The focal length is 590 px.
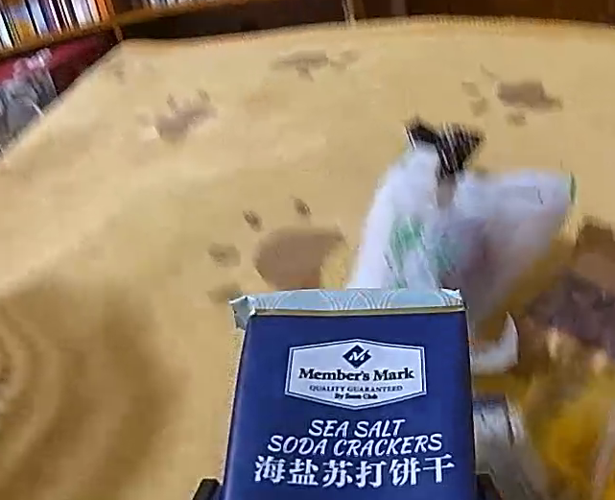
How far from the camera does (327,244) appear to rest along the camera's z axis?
0.267 metres

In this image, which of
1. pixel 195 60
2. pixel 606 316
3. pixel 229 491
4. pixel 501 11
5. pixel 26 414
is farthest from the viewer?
pixel 501 11

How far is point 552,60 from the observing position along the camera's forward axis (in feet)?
1.282

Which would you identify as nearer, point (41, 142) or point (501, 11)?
point (41, 142)

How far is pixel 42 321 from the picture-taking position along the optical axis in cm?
25.8

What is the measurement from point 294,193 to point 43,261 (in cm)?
13.9

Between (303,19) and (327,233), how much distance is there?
1.623m

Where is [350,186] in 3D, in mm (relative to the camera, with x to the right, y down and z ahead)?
(22, -32, 298)

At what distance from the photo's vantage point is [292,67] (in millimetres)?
437

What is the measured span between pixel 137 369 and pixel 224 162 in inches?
5.89

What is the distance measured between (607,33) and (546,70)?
11.0 cm

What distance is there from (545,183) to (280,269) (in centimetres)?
11.8

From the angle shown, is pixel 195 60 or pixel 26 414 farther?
pixel 195 60

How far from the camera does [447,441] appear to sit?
0.359ft

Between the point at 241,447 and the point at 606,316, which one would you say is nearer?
the point at 241,447

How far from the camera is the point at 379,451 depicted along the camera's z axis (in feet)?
0.360

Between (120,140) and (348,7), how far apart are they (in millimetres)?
1310

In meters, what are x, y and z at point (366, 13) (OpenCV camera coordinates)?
(0.151, -0.659, 1.544)

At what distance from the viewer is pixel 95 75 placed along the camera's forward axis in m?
0.507

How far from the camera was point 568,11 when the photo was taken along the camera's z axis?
4.839ft

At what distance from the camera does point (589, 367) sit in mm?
176

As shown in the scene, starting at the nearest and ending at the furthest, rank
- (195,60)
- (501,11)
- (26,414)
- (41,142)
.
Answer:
(26,414) → (41,142) → (195,60) → (501,11)

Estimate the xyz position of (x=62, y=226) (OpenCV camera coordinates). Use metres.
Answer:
(-0.140, -0.017, 0.319)
